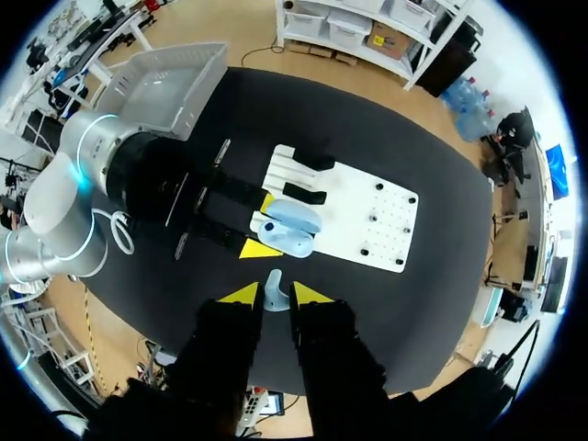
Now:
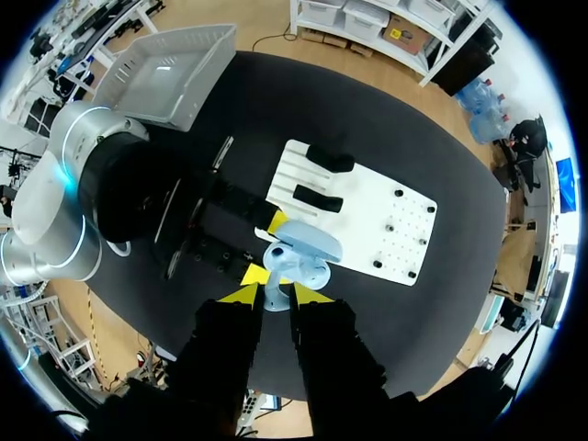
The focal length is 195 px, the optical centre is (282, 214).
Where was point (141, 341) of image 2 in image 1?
[141, 351]
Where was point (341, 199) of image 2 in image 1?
[325, 193]
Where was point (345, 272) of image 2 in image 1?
[334, 261]
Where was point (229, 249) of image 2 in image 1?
[229, 229]
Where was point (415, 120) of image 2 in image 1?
[393, 121]
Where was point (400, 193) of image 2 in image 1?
[380, 186]
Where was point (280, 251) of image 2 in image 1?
[271, 225]
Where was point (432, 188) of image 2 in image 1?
[413, 181]
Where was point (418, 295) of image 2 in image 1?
[408, 282]
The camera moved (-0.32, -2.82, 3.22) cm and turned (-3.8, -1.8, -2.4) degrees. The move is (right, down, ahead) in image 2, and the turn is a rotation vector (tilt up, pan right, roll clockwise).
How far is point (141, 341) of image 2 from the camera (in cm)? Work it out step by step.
Match in image 1: (141, 351)
Lens distortion: too large to triangulate
Estimated depth ≈ 100.2 cm
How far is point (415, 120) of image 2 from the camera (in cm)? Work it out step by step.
Match in image 1: (393, 121)
Lens distortion: too large to triangulate
Estimated depth ≈ 28.8 cm
